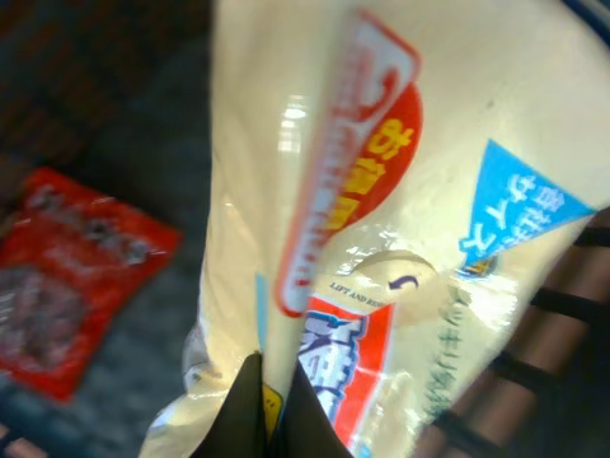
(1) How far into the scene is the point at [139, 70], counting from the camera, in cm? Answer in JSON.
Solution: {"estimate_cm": 28.9}
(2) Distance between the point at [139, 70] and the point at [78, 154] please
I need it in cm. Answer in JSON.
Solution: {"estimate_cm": 7.8}
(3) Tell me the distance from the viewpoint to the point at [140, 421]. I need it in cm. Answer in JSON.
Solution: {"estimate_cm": 33.3}
